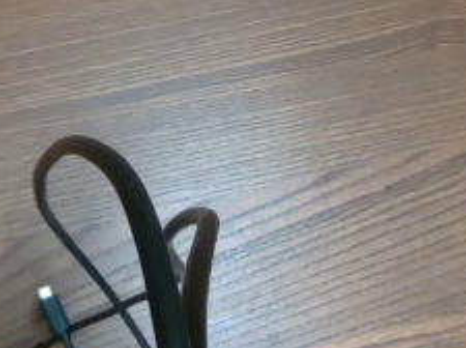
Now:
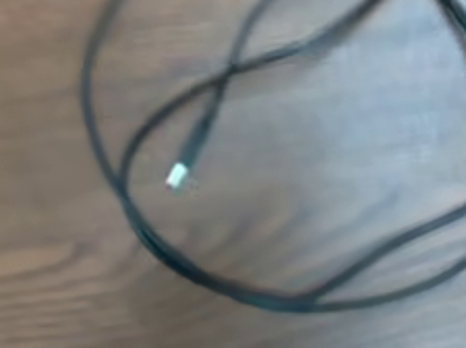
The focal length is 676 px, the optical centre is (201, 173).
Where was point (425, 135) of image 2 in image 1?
out of view
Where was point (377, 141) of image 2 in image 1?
out of view
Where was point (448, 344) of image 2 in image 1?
out of view
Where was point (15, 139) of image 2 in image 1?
out of view
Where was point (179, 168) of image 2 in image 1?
out of view
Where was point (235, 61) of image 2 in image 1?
out of view
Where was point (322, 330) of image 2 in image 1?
out of view
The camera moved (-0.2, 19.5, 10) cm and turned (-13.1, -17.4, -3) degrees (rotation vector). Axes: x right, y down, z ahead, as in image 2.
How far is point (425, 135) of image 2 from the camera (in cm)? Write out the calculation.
In image 1: out of view, so can't triangulate
Estimated depth: about 36.0 cm
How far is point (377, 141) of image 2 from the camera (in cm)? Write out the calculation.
In image 1: out of view, so can't triangulate
Estimated depth: about 36.4 cm
